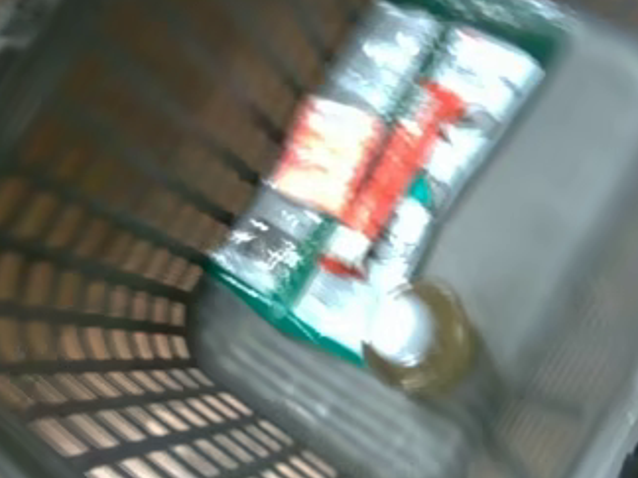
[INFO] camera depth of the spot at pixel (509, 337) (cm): 42
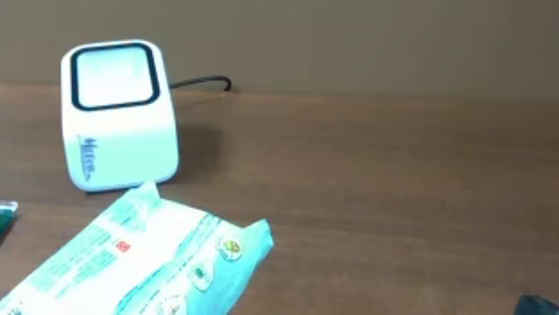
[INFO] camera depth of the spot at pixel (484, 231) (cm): 42
